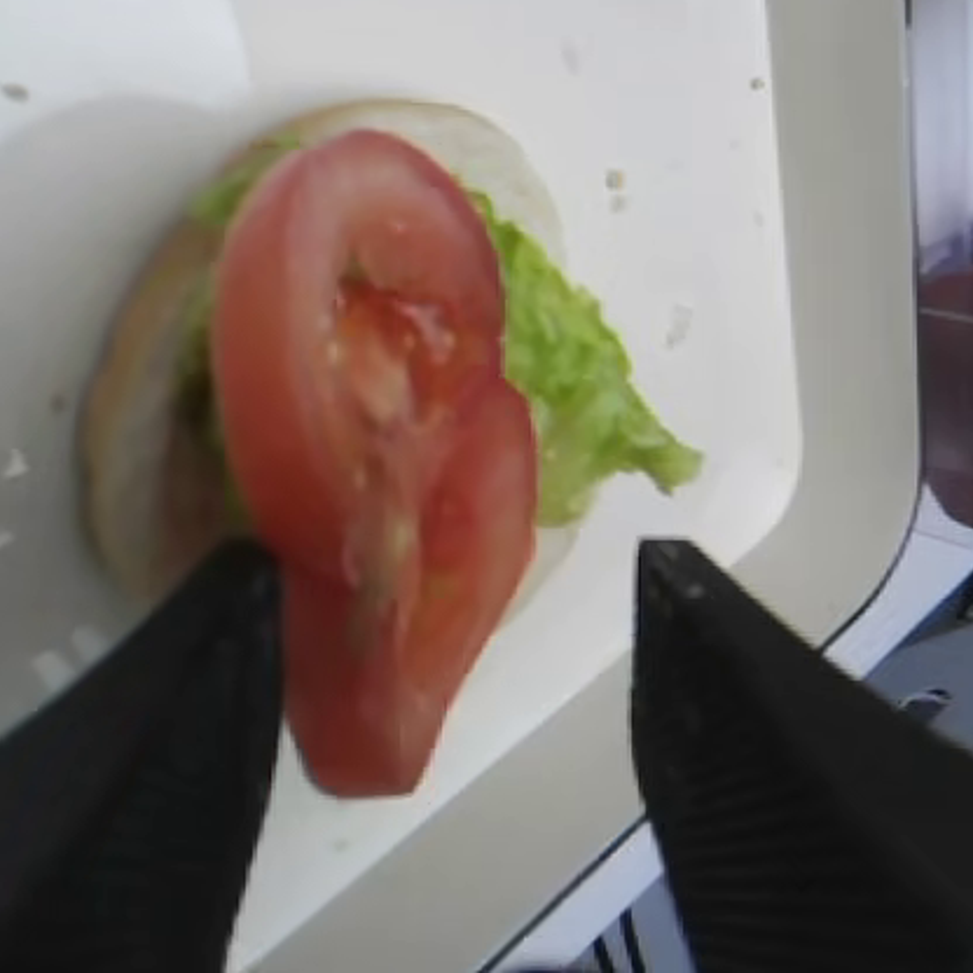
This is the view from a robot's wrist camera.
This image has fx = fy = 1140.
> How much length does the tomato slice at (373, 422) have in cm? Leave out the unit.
6.6
